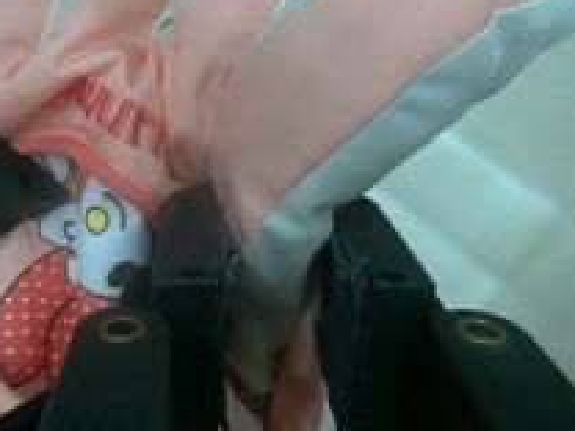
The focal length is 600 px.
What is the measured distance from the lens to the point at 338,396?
0.084 m

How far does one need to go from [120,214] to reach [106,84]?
20 mm

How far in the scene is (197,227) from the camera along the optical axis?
8.5cm

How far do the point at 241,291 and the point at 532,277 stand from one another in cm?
20.1

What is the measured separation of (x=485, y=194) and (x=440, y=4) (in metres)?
0.207

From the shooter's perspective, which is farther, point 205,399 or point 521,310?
point 521,310

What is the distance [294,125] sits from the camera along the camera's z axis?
84 mm

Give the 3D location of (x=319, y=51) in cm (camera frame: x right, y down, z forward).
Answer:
(0.4, -2.2, 8.1)

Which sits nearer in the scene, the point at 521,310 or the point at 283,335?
the point at 283,335

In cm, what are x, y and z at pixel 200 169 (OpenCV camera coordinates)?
(-1.4, -0.7, 9.6)

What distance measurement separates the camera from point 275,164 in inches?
3.37

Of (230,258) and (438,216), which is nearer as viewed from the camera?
(230,258)

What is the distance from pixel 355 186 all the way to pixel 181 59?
0.032 meters

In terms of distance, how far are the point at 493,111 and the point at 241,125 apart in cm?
19.6

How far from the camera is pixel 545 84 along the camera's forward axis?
0.235 meters

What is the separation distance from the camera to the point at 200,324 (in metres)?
0.073

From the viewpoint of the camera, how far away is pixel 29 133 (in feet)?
0.293

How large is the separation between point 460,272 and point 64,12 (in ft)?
0.670

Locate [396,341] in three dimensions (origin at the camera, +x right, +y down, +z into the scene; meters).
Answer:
(0.013, 0.016, 0.077)

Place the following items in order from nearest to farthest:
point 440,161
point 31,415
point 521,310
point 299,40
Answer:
point 31,415
point 299,40
point 521,310
point 440,161

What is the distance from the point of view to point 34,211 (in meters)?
0.088

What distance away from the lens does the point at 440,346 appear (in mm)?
70

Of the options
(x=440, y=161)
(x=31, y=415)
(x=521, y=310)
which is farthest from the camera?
(x=440, y=161)
